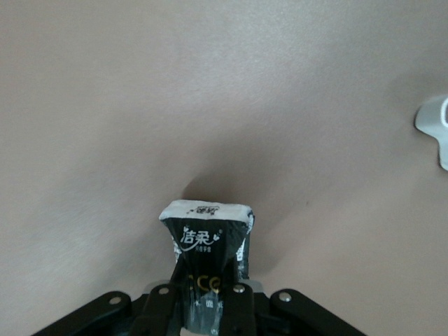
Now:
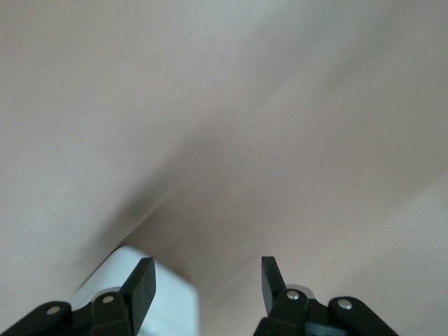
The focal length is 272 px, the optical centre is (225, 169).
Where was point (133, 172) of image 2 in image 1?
out of view
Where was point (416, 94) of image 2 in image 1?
out of view
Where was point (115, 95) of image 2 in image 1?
out of view
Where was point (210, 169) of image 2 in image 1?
out of view
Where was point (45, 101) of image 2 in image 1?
out of view
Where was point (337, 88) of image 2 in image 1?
out of view
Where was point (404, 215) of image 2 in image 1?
out of view
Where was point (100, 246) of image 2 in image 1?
out of view
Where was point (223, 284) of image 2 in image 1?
out of view
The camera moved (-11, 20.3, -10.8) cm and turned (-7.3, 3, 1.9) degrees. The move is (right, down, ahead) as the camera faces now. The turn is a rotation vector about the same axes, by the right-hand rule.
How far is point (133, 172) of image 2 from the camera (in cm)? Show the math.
In image 1: out of view, so can't triangulate
Depth ≈ 33.6 cm
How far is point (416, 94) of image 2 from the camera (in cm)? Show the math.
In image 1: out of view, so can't triangulate
Depth ≈ 34.0 cm
